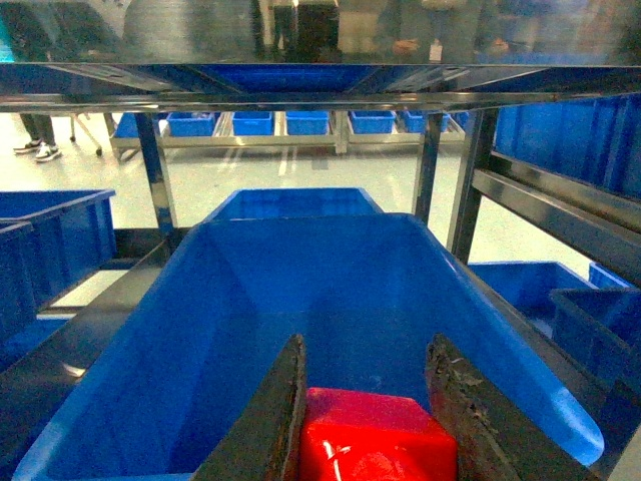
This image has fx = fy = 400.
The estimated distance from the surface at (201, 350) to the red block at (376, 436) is 496 millimeters.
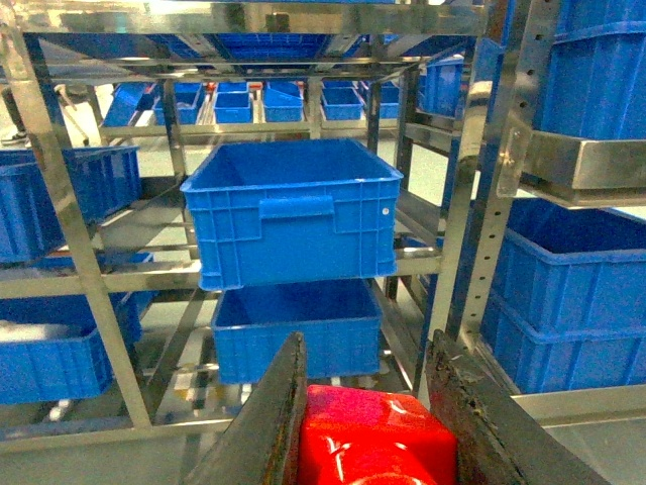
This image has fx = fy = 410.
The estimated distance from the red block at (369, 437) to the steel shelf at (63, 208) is 707 millimeters.
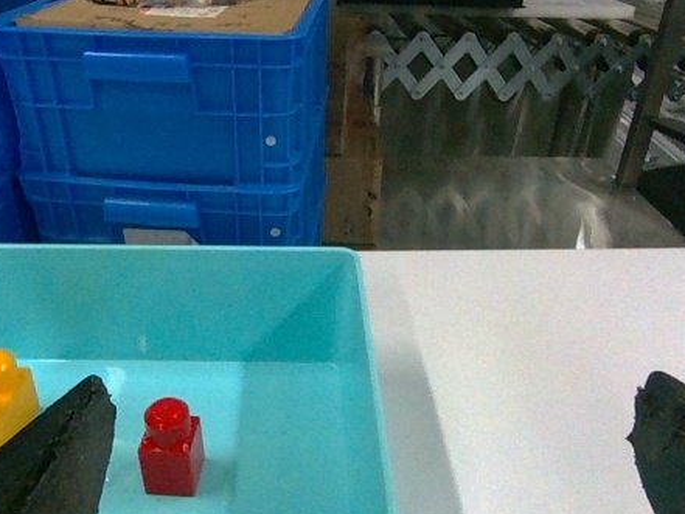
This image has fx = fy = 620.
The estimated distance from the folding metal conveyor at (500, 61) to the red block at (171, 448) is 1381 millimeters.
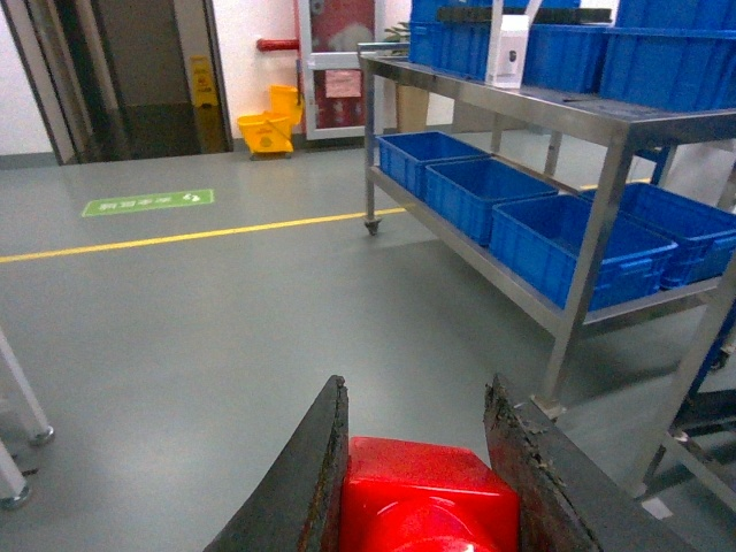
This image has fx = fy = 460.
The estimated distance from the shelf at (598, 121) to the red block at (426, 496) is 1080 millimeters.
